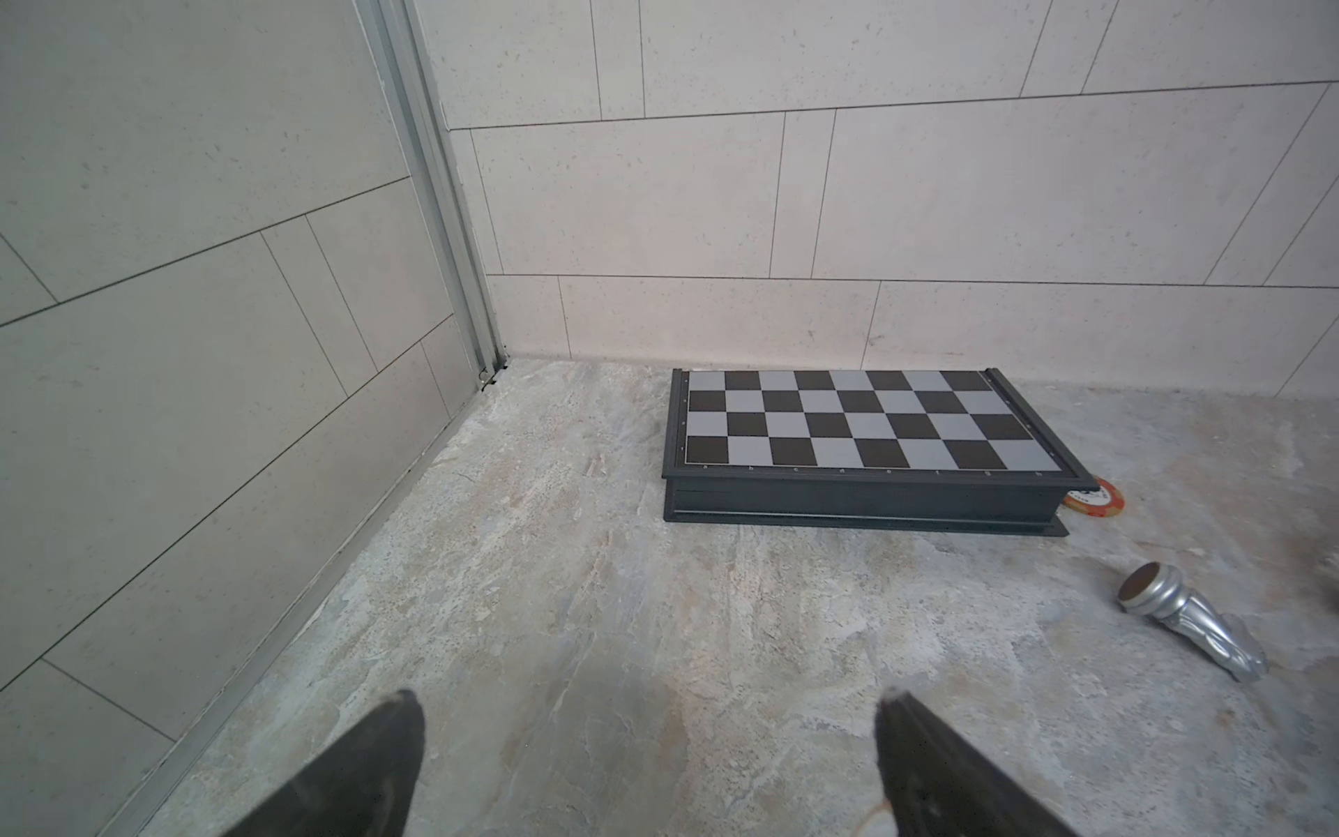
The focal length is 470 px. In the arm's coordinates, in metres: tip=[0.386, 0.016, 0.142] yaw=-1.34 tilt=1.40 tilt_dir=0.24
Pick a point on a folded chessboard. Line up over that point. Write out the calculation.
Folded chessboard: pixel (863, 429)
Where the gripper would land: below the picture
Offset right in the picture ≈ 0.145 m
Offset up in the picture ≈ 0.215 m
Picture right, in the arm's axes = (cos(yaw), sin(yaw)) = (cos(-1.34), sin(-1.34)) = (0.229, -0.973)
Picture up, in the arm's axes = (-sin(yaw), cos(yaw)) = (0.973, 0.229)
Move = offset right * picture right + offset up * picture up = 0.145 * (0.229, -0.973) + 0.215 * (0.973, 0.229) = (0.242, -0.092) m
Target = tip + move = (0.386, 0.016) + (0.242, -0.092) = (0.628, -0.076) m
Distance to move = sqrt(0.242^2 + (-0.092)^2) = 0.259 m
Already lined up (within 0.02 m)? 0.259 >= 0.02, so no
